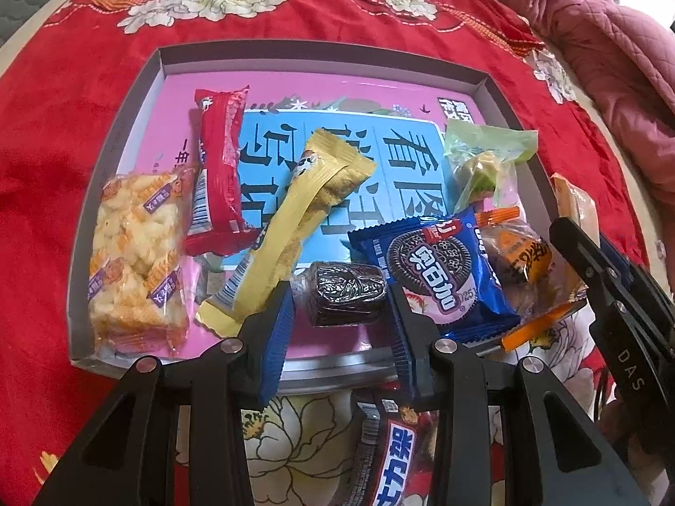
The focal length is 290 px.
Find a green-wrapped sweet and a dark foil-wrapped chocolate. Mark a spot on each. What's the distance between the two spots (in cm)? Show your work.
Green-wrapped sweet: at (485, 164), depth ≈ 17.5 cm
Dark foil-wrapped chocolate: at (345, 293), depth ≈ 10.5 cm
Offset across the image ≈ 11.2 cm
Depth offset = 17.5 − 10.5 = 7.0 cm
Total distance = √(offset across the image² + depth offset²) = √(11.2² + 7.0²) = 13.2 cm
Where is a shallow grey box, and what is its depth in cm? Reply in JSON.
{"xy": [500, 97], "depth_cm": 22.6}
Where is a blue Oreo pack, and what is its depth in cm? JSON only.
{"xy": [438, 268], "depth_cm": 13.1}
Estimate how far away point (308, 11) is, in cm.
25.3
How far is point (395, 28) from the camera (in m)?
0.28
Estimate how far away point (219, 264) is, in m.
0.14
